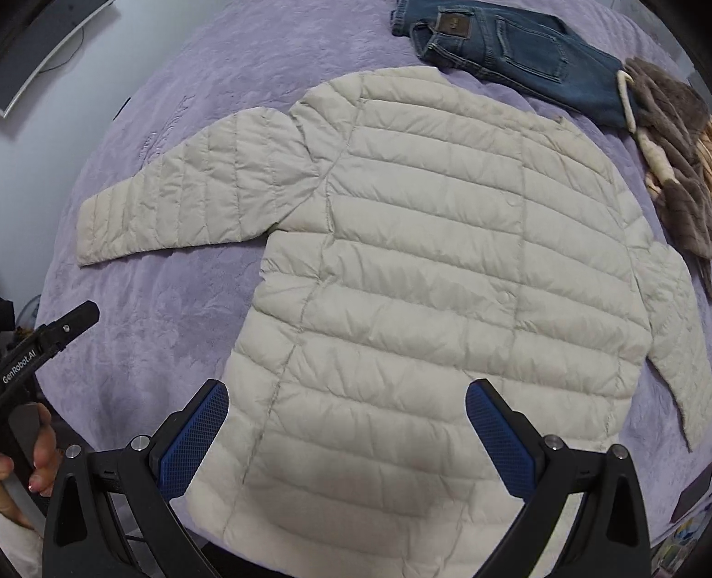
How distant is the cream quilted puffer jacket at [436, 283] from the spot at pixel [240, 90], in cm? Somewhere around 38.2 cm.
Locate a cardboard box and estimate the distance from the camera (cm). I can't find the cardboard box in this picture.
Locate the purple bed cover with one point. [179, 329]
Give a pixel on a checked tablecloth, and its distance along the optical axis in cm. I can't spot any checked tablecloth.
